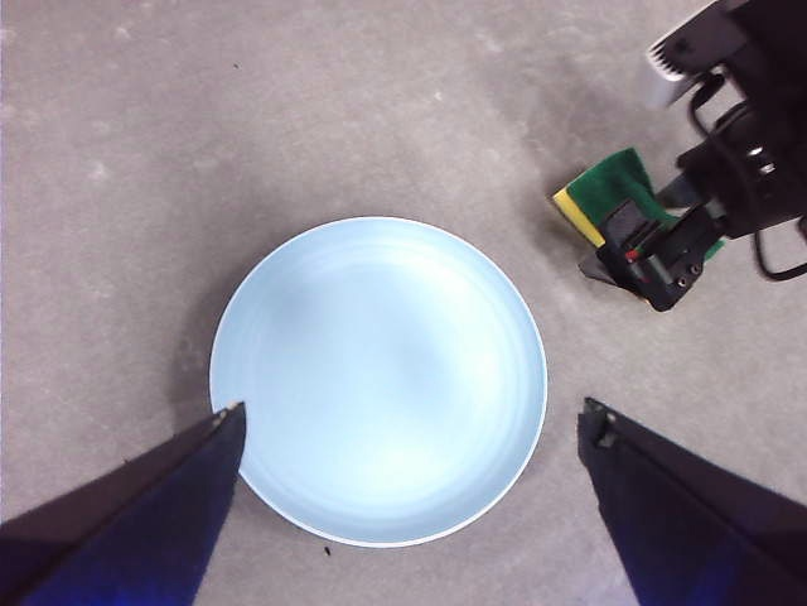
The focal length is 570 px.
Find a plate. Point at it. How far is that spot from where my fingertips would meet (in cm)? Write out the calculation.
Where the fingertips would meet: at (412, 419), depth ≈ 13.3 cm
Plate: at (412, 407), depth ≈ 36.0 cm
Forward = object depth - fingertip depth = 36.0 - 13.3 = 22.7 cm
Right of the fingertips ≈ 0.0 cm
Down from the fingertips ≈ 3.8 cm
Total distance = √(forward² + right² + down²) = √(22.7² + 0.0² + 3.8²) = 23.0 cm
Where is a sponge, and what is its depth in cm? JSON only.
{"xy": [614, 190], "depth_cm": 40.5}
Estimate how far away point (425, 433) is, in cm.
35.5
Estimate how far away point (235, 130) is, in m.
0.43
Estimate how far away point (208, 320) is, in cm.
36.8
